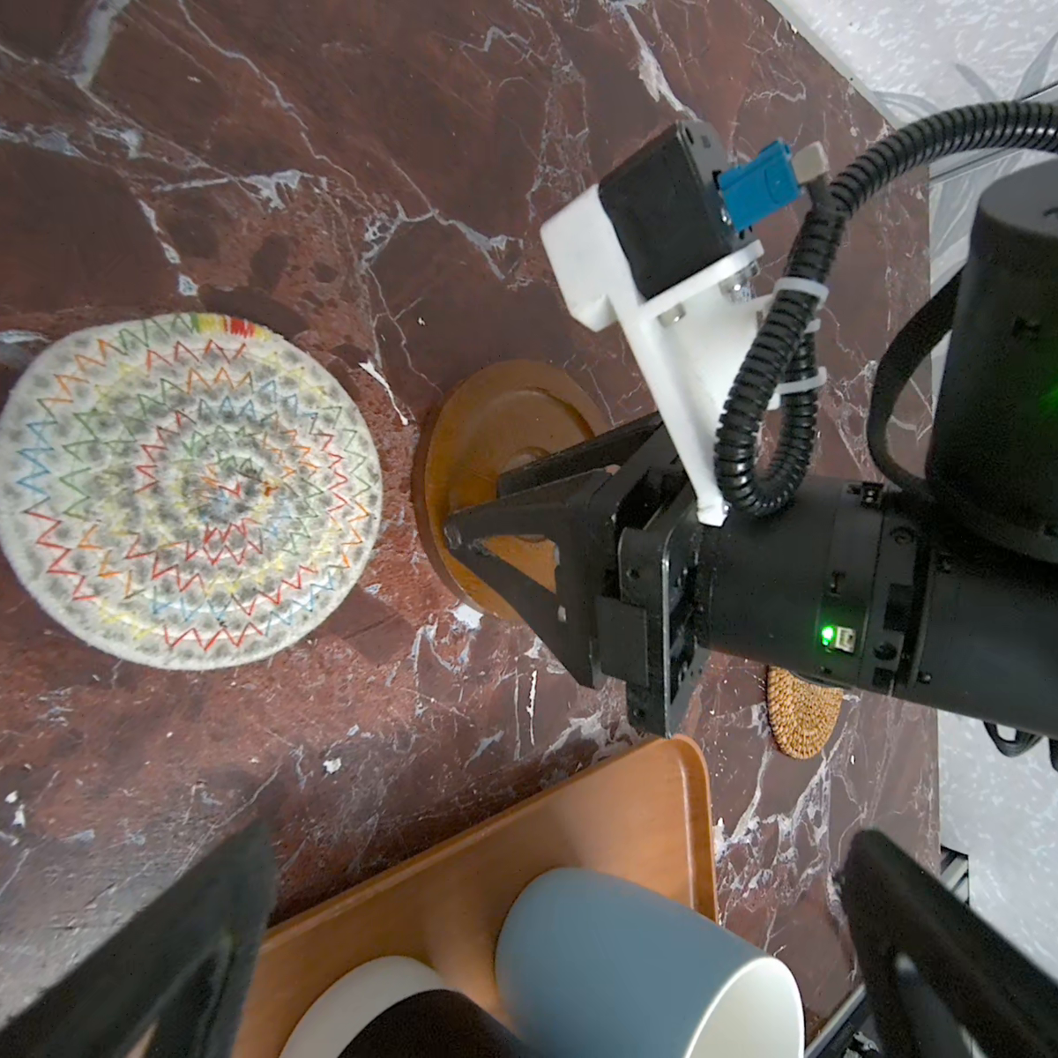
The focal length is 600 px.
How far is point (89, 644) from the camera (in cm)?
17.2
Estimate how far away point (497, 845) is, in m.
0.260
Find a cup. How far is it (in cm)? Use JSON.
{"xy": [625, 979], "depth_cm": 20.6}
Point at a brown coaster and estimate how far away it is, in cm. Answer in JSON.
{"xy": [801, 703], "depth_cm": 42.8}
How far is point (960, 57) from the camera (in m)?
0.537
